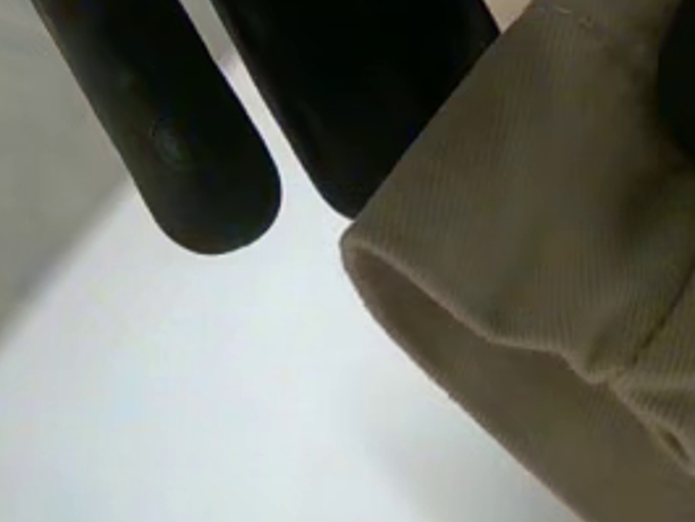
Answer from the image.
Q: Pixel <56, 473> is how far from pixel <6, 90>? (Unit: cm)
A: about 25.3 centimetres
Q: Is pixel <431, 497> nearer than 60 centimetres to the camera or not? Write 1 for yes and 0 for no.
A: 1
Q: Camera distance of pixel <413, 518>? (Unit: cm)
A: about 29.6 centimetres
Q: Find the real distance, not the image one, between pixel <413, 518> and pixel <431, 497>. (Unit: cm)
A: about 0.8 centimetres
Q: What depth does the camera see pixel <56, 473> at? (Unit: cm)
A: about 47.9 centimetres
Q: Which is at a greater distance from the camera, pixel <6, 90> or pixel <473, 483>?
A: pixel <6, 90>
